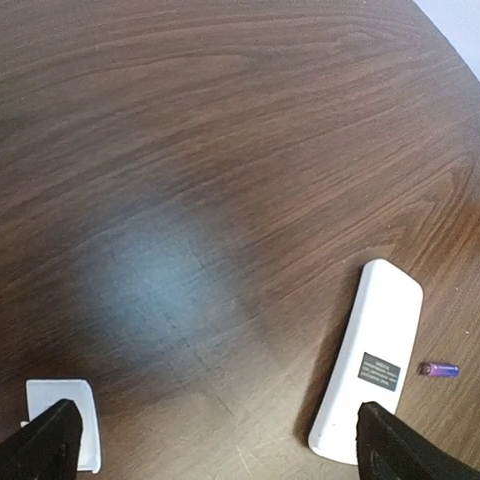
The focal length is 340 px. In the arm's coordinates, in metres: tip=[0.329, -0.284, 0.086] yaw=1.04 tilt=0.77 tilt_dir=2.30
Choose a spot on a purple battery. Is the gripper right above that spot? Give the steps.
Purple battery: at (431, 369)
Spot straight below the gripper: (174, 394)
Gap right in the image ~ 0.192 m
Gap up in the image ~ -0.001 m
Image right, in the arm's axes = (cos(yaw), sin(yaw)) = (cos(1.04), sin(1.04)) = (0.506, 0.862)
Image up, in the arm's axes = (-sin(yaw), cos(yaw)) = (-0.862, 0.506)
Move = gap right * image right + gap up * image up = 0.192 * (0.506, 0.862) + (-0.001) * (-0.862, 0.506) = (0.098, 0.165) m
Goal = tip + move = (0.329, -0.284) + (0.098, 0.165) = (0.427, -0.119) m
Distance to move = sqrt(0.098**2 + 0.165**2) = 0.192 m
Lined up (within 0.02 m)? 0.192 >= 0.02, so no
